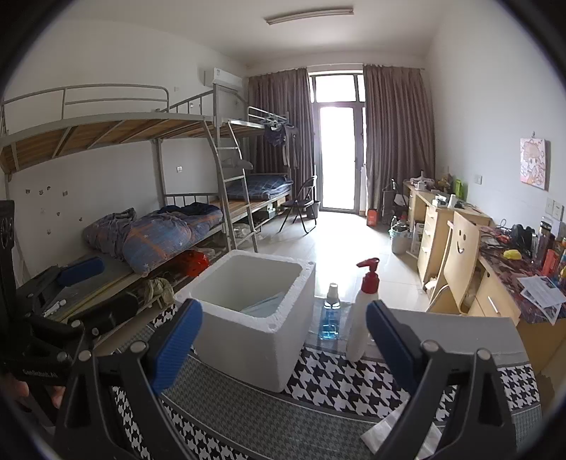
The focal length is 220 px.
From the camera, how far is the point at column 187, row 160, in metres?
Answer:
2.55
Camera distance of the point at column 307, row 159, in metres?
Answer:
3.40
Distance of the point at column 229, row 246 from the lens, in metres?
Answer:
2.13
Compute the depth of the point at column 463, row 211 in camera coordinates. Measure in metres.
Answer:
1.24
